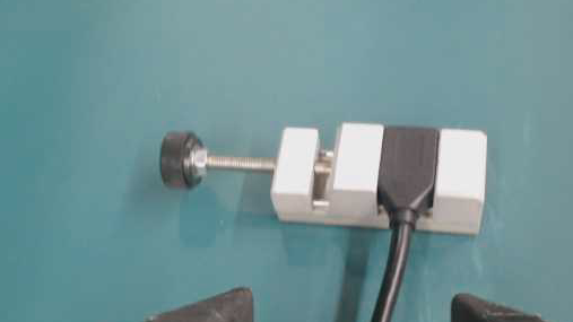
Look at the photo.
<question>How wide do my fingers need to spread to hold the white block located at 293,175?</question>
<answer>0.5 inches</answer>
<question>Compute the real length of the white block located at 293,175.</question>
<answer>1.1 inches</answer>
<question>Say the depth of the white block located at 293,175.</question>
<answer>8.8 inches</answer>
